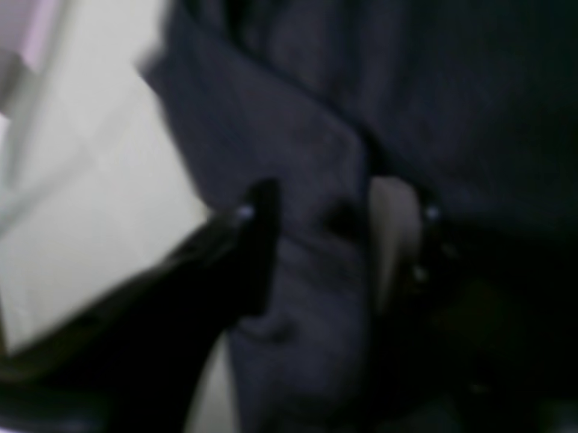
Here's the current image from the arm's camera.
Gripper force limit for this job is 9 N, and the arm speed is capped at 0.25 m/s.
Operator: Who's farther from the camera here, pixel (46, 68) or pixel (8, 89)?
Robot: As for pixel (46, 68) and pixel (8, 89), the farther away is pixel (8, 89).
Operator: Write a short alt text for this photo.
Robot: Blurry close-up of dark cloth on a pale surface
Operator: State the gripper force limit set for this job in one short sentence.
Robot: The gripper force limit is 9 N.
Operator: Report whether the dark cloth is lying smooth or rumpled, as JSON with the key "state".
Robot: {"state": "rumpled"}
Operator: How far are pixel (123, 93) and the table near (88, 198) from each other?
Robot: As the crow flies, pixel (123, 93) to the table near (88, 198) is 11.5cm.
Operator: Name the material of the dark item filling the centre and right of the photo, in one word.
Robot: Fabric
